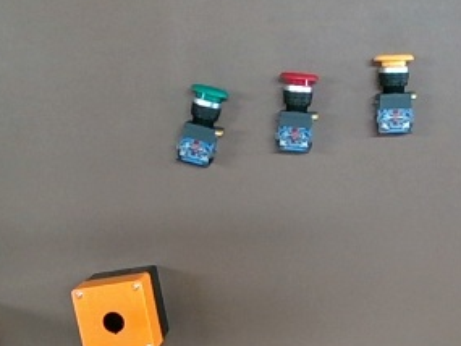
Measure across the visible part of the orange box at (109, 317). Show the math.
Actual span ≈ 8.6 cm
Endpoints: (78, 323), (164, 307)
Span in pixels = √((164 − 78)² + (323 − 307)²) = 87 px
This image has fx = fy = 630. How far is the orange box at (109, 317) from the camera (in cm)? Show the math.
Depth = focal length × actual span ÷ span in pixels = 630 × 8.6 ÷ 87 = 62.3 cm
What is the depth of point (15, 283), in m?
0.683
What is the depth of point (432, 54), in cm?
63.5
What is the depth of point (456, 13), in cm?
62.7
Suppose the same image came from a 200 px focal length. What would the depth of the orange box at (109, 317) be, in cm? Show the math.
Depth = focal length × actual span ÷ span in pixels = 200 × 8.6 ÷ 87 = 19.8 cm
